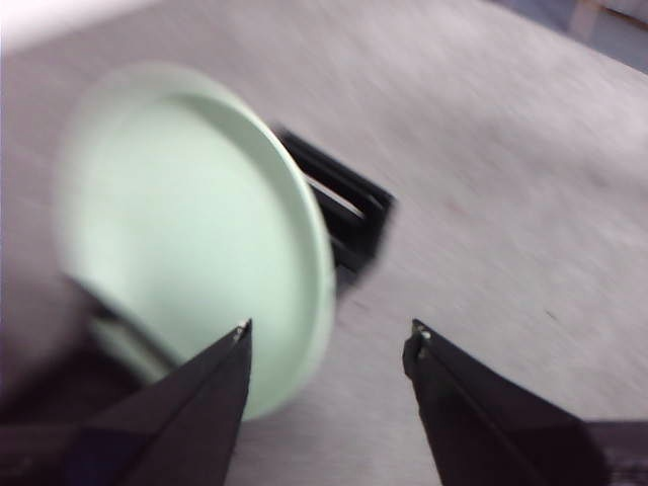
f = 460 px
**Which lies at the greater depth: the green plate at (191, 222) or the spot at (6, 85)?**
The spot at (6, 85)

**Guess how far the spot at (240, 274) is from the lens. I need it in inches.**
About 11.4 in

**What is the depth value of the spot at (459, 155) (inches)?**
About 20.4 in

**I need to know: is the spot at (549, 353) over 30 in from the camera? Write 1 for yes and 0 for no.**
0

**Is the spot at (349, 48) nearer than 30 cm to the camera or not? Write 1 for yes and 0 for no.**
0

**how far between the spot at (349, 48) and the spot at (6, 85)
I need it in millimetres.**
About 413 mm

